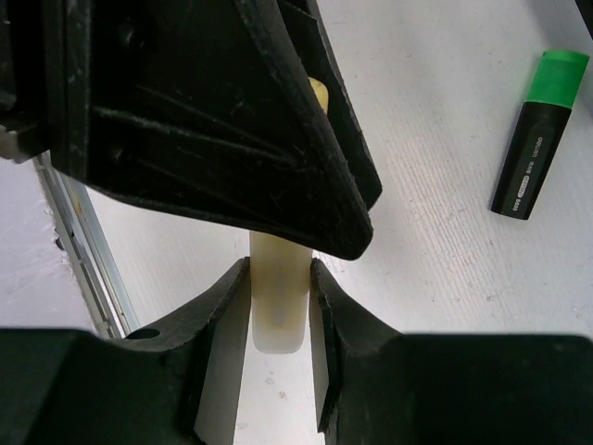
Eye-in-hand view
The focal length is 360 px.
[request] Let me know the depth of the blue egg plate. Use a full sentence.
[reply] I don't see any blue egg plate in this image.
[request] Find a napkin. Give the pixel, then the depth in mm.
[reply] I can't spot any napkin.
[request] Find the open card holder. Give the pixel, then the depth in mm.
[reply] I don't see any open card holder in this image.
